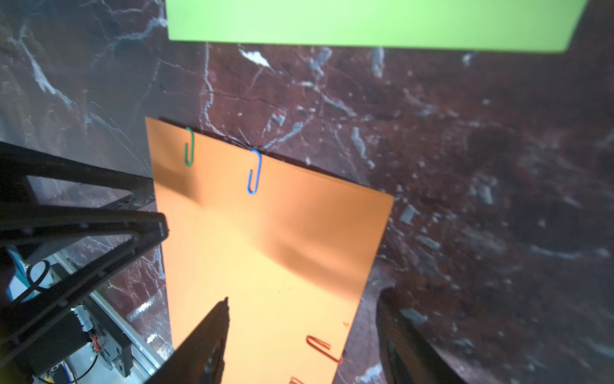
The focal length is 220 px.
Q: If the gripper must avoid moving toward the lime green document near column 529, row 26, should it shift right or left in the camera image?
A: left
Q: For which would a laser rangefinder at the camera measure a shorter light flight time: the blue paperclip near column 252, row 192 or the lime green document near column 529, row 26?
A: the lime green document
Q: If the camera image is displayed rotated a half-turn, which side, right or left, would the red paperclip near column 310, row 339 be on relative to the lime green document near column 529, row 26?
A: right
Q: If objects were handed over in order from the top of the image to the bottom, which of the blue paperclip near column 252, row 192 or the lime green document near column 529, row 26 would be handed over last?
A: the blue paperclip
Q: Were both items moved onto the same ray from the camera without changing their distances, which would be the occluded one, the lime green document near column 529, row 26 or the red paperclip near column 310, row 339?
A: the red paperclip
